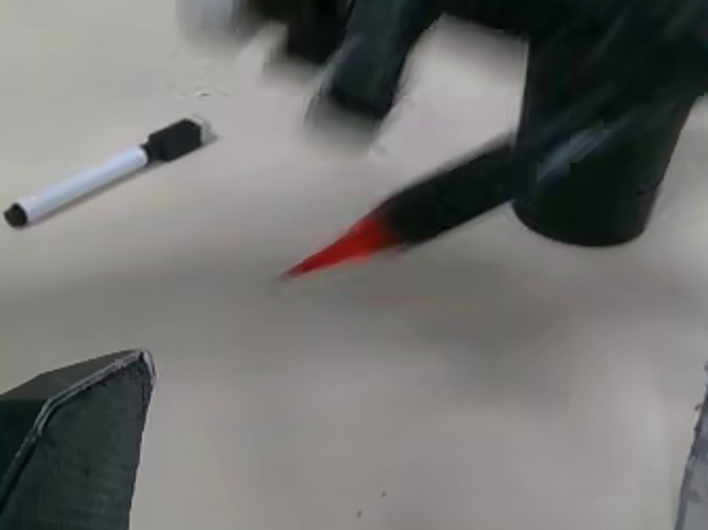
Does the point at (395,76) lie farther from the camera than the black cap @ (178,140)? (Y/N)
N
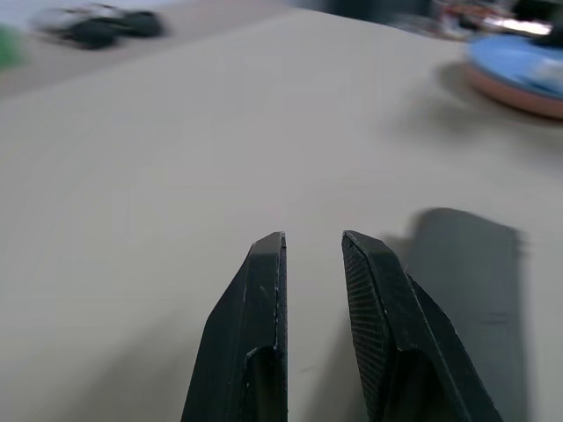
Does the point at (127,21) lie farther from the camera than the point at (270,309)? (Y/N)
Y
